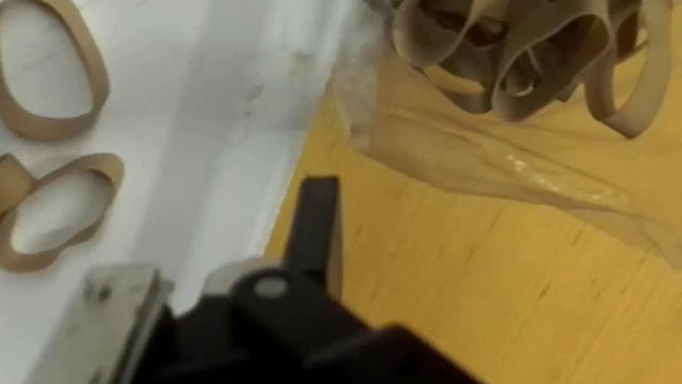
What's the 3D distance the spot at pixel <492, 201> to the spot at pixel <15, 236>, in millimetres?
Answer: 266 millimetres
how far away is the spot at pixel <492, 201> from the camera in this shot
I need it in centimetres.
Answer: 48.3 centimetres
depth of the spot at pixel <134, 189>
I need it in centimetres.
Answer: 29.9 centimetres
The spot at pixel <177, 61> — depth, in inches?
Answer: 10.9 inches
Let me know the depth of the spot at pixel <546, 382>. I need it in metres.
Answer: 0.554 metres
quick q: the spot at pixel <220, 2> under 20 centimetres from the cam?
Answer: Nope
